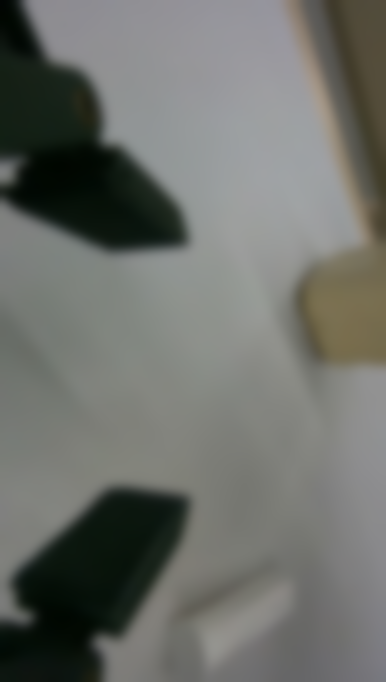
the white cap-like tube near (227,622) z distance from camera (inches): 7.2
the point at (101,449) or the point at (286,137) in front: point at (101,449)
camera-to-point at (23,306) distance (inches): 5.7
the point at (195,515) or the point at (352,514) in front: point at (195,515)
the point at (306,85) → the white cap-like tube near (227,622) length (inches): 17.1
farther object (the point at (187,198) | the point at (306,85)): point at (306,85)
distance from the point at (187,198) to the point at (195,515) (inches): 7.5
